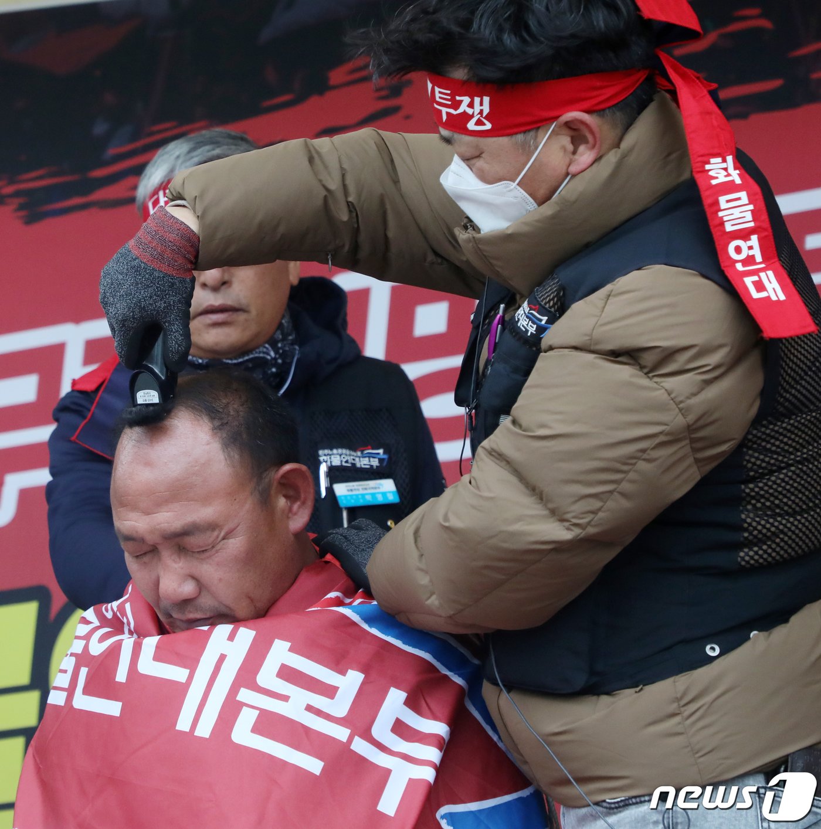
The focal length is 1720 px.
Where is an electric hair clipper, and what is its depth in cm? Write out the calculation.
Position in the image: (152, 371)
Endpoints: (150, 404), (155, 325)
Size in pixels = √((155 − 150)² + (404 − 325)²) = 79 px
True size ≈ 7.8 cm
Distance = focal length × true size / size in pixels = 1720 × 7.8 / 79 = 169.8 cm
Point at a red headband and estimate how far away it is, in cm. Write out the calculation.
Position in the image: (524, 100)
Endpoints: (434, 112), (648, 74)
Size in pixels = √((648 − 434)² + (112 − 74)²) = 217 px
True size ≈ 19.3 cm
Distance = focal length × true size / size in pixels = 1720 × 19.3 / 217 = 153.0 cm
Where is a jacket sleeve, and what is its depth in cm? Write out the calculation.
Position in the image: (580, 455)
Endpoints: (411, 624), (736, 299)
Size in pixels = √((736 − 411)² + (624 − 299)²) = 460 px
True size ≈ 38.9 cm
Distance = focal length × true size / size in pixels = 1720 × 38.9 / 460 = 145.5 cm
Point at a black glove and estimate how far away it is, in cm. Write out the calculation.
Position in the image: (151, 288)
Endpoints: (132, 368), (164, 209)
Size in pixels = √((164 − 132)² + (368 − 209)²) = 162 px
True size ≈ 15.5 cm
Distance = focal length × true size / size in pixels = 1720 × 15.5 / 162 = 164.6 cm
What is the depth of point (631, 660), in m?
1.527
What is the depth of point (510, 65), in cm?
150.5
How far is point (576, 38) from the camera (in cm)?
150.1
